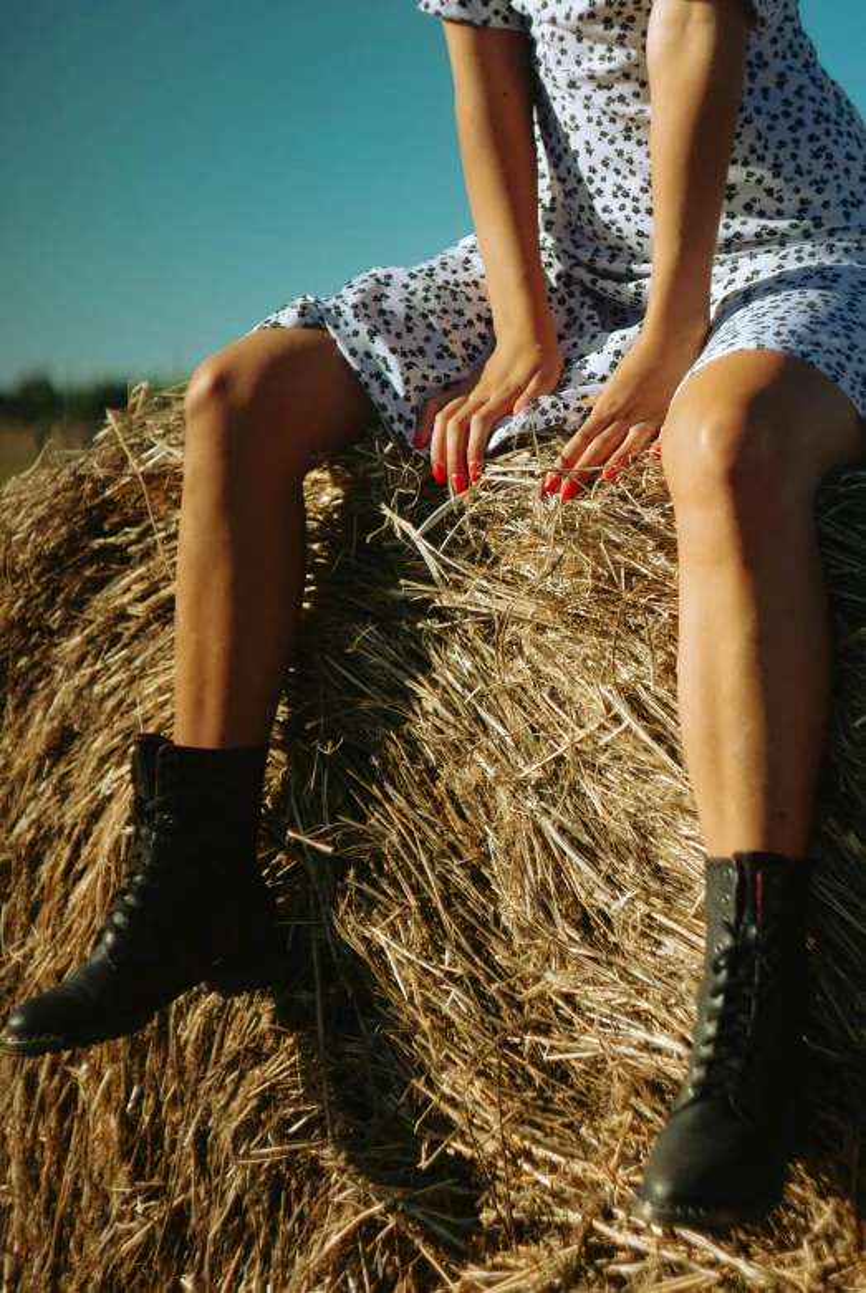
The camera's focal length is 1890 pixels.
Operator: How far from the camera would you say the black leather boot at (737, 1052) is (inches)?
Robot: About 52.9 in from the camera.
